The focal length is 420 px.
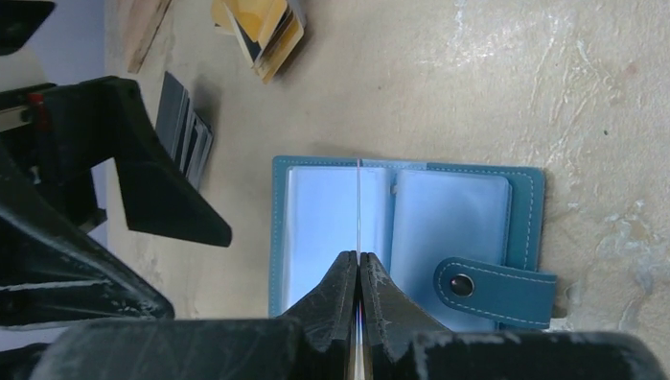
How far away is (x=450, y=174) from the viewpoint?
189 millimetres

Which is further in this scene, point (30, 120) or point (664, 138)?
point (30, 120)

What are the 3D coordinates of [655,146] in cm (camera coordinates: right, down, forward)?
(11.0, -1.5, 13.4)

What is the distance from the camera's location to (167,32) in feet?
1.598

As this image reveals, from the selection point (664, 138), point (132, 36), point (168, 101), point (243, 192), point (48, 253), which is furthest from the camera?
point (132, 36)

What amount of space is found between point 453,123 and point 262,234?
0.623 ft

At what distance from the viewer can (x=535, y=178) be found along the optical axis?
0.162m

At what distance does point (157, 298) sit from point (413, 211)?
0.134 meters

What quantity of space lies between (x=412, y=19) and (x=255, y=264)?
0.723ft

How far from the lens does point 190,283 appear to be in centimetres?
44.2

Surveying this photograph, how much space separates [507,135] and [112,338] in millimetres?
173

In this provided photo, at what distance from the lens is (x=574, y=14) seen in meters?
0.154

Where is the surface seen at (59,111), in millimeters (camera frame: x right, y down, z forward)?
(-145, -41, 230)

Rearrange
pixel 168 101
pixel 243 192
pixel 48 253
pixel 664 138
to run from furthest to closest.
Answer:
pixel 168 101
pixel 243 192
pixel 48 253
pixel 664 138

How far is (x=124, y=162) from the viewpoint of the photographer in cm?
27.4

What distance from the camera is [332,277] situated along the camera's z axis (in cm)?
11.2

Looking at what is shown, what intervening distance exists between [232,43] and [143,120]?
132 millimetres

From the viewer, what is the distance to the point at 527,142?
16.9 centimetres

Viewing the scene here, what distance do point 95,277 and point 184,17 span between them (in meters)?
0.334

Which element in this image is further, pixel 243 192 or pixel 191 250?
pixel 191 250

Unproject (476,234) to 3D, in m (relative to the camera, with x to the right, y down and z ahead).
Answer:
(0.062, 0.020, 0.178)

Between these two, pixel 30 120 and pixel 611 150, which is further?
pixel 30 120

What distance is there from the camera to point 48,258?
0.205m
